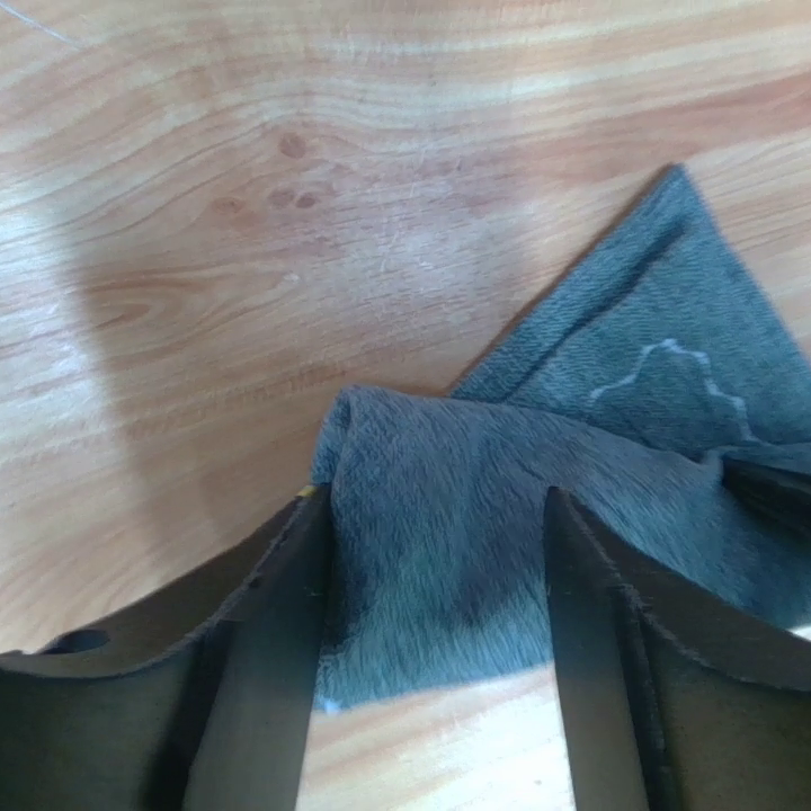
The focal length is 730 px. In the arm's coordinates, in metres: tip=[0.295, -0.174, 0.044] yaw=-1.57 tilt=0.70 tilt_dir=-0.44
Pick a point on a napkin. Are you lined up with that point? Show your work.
Napkin: at (660, 363)
Where the gripper would land if lowered vertically: (425, 490)
Gap right in the picture ≈ 0.074 m
Gap up in the picture ≈ 0.020 m
Picture right, in the arm's axes = (cos(yaw), sin(yaw)) = (cos(-1.57), sin(-1.57)) = (0.001, -1.000)
Picture up, in the arm's axes = (-sin(yaw), cos(yaw)) = (1.000, 0.001)
Move = gap right × picture right + gap up × picture up = 0.074 × (0.001, -1.000) + 0.020 × (1.000, 0.001) = (0.020, -0.074) m
Target = tip + move = (0.295, -0.174) + (0.020, -0.074) = (0.315, -0.248) m
Length of the move = √(0.020² + (-0.074)²) = 0.077 m
Lined up (within 0.02 m)? 0.077 ≥ 0.02, so no
